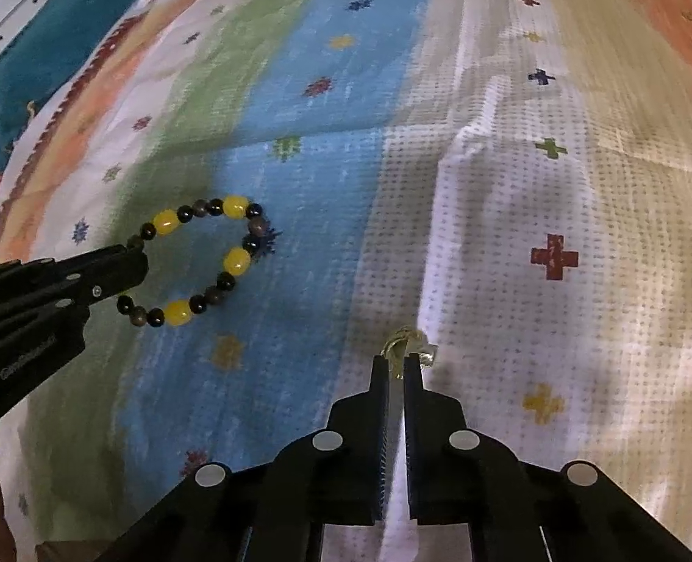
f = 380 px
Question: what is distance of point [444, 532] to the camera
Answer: around 11.2 cm

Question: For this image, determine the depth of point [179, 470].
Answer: around 15.5 cm

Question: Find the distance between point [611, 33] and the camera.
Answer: around 17.6 cm

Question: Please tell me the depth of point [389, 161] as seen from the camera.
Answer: around 17.9 cm

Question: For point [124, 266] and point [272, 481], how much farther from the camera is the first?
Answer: around 8.4 cm

